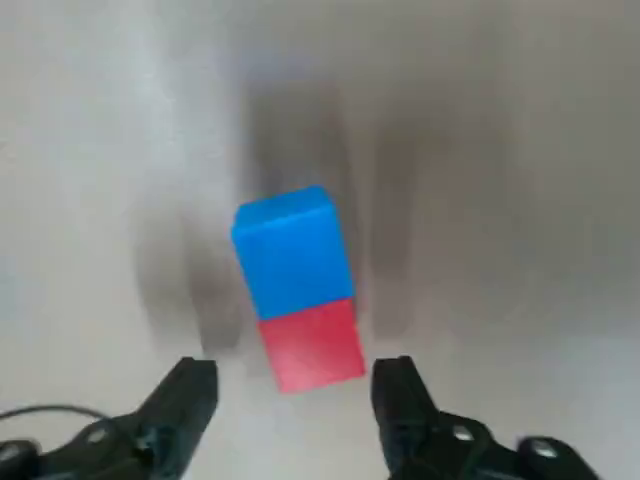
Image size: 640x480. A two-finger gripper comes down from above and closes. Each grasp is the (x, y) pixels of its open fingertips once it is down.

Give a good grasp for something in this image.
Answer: [[235, 291], [368, 260]]

